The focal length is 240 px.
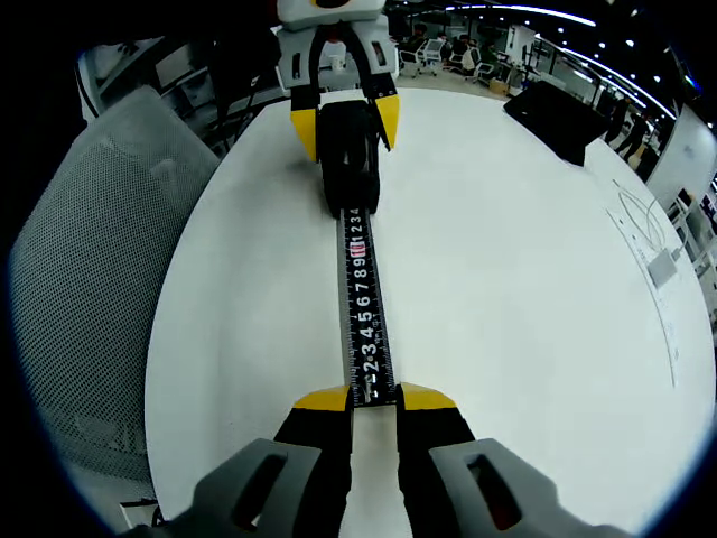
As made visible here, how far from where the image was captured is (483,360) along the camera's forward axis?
131 mm

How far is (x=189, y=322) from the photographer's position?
0.15m

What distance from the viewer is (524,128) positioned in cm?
34.1

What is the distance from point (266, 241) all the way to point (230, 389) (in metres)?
0.12

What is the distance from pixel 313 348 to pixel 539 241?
213 millimetres

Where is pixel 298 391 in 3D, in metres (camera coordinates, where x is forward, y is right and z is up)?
(0.125, -0.041, -0.069)

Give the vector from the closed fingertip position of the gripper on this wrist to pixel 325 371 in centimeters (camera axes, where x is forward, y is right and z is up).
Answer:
(0.6, -2.9, 0.5)

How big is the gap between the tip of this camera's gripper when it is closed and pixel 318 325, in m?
0.05

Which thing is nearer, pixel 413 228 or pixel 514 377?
pixel 514 377

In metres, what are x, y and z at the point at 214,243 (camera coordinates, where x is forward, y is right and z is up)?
(0.189, -0.144, 0.030)

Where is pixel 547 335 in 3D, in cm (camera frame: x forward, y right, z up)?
(13.5, 13.2, -4.4)

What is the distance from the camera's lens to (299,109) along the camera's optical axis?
149 millimetres

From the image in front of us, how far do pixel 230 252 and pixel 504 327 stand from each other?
0.22 meters

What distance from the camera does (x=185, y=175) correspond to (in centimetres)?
23.8

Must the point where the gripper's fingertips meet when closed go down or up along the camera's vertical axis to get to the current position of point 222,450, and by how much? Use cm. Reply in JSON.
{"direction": "down", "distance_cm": 5.1}

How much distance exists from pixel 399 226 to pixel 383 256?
32mm

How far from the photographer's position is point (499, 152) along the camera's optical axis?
26.4 centimetres

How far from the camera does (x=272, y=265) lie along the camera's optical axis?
0.17 metres

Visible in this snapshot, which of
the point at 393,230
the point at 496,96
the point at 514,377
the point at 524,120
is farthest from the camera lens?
the point at 496,96

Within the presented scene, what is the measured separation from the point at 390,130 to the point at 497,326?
0.17 metres

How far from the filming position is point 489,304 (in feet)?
0.49

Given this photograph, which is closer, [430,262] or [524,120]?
[430,262]

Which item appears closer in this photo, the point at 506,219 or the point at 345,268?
the point at 345,268

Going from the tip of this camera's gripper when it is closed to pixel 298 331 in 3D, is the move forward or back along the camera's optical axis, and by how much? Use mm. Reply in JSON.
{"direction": "forward", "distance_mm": 20}

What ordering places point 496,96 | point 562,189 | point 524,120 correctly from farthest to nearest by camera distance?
1. point 496,96
2. point 524,120
3. point 562,189

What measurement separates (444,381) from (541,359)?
0.08 metres

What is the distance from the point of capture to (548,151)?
29.2 centimetres
